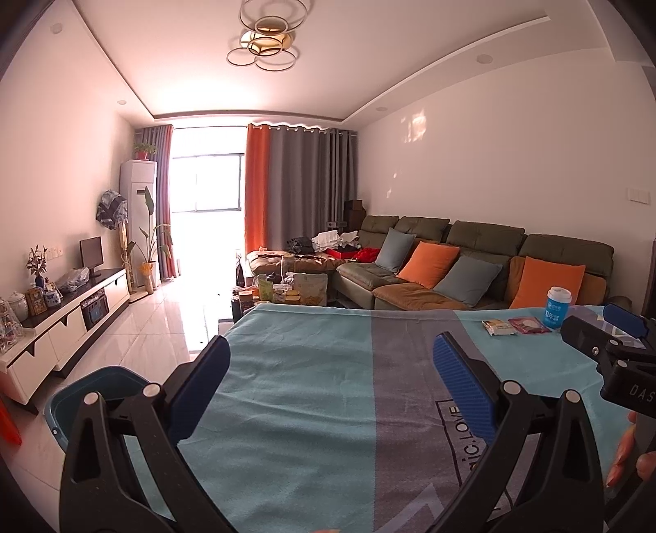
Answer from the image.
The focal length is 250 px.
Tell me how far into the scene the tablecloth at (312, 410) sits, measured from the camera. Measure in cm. approx. 21.5 cm
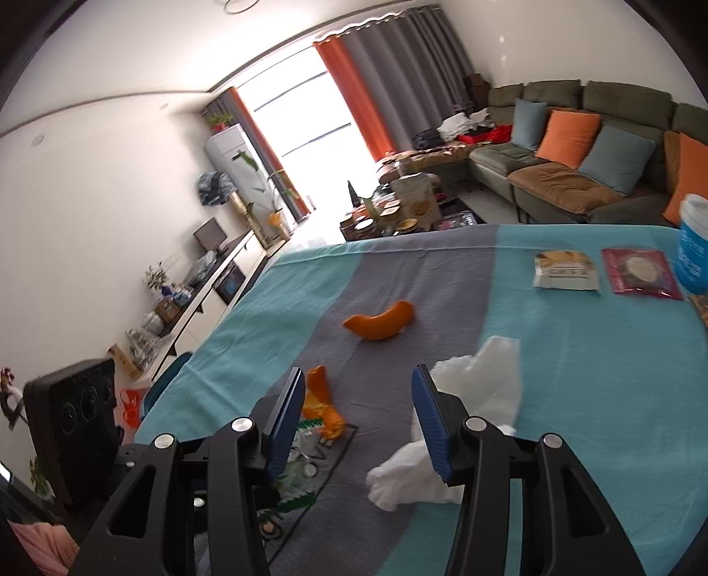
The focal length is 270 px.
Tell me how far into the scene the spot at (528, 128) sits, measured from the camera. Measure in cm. approx. 133.3 cm
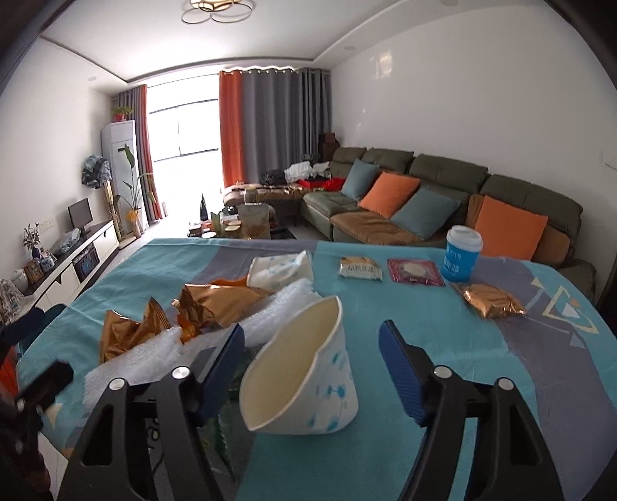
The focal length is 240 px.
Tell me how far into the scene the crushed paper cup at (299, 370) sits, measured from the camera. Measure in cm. approx. 13.4 cm
